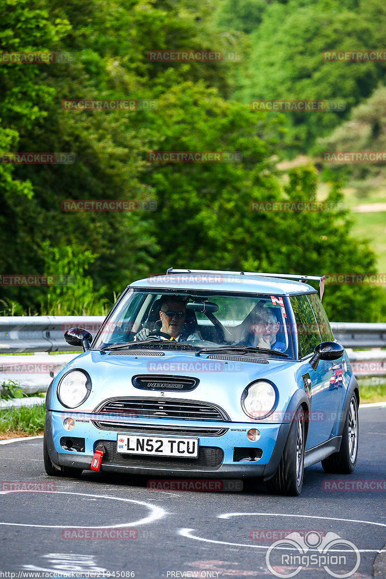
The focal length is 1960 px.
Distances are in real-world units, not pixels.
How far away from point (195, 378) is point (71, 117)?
45075 millimetres

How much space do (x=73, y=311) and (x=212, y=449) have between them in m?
15.3

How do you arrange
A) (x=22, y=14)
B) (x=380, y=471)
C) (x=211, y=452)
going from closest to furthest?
(x=211, y=452), (x=380, y=471), (x=22, y=14)

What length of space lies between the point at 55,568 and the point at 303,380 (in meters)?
5.68

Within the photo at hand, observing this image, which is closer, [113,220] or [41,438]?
[41,438]

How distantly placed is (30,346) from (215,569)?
11.1 m

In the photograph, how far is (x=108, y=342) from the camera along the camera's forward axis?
1561 cm

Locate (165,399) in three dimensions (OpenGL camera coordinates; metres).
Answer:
(-0.19, -0.76, -13.53)

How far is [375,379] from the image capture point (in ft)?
113

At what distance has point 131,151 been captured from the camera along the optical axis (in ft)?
228

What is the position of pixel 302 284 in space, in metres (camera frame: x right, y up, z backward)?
(0.99, 0.05, -17.64)

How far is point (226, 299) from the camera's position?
51.8 feet

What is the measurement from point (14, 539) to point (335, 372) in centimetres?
718

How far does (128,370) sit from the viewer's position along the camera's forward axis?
45.6 feet

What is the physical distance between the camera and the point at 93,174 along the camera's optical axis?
64312mm

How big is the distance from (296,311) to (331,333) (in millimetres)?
2505

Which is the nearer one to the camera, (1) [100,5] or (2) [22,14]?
(2) [22,14]

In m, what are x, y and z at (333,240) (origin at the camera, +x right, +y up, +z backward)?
(5.62, 1.96, -78.50)

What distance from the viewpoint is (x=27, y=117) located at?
51.6 m

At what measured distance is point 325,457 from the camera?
16.2 meters

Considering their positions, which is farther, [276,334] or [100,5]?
[100,5]

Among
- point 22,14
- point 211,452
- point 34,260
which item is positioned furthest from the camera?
point 34,260

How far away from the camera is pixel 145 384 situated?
13734 millimetres
